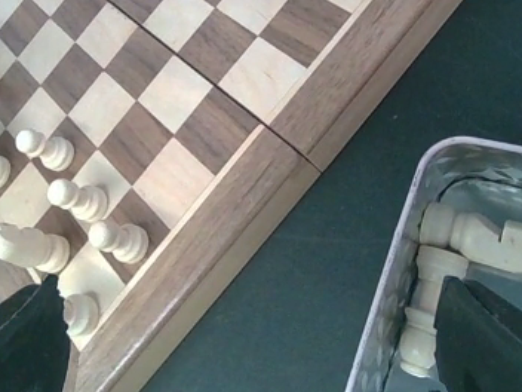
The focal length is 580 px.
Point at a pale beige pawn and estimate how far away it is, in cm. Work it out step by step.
Location: (54, 150)
Edges: (15, 140), (71, 159)
Size in pixels = √((71 − 15)² + (159 − 140)²) = 59 px
Real size ≈ 2.8 cm
Depth = focal length × real size ÷ size in pixels = 580 × 2.8 ÷ 59 = 27.5 cm
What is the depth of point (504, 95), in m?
0.227
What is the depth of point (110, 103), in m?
0.283
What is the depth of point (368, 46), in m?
0.233
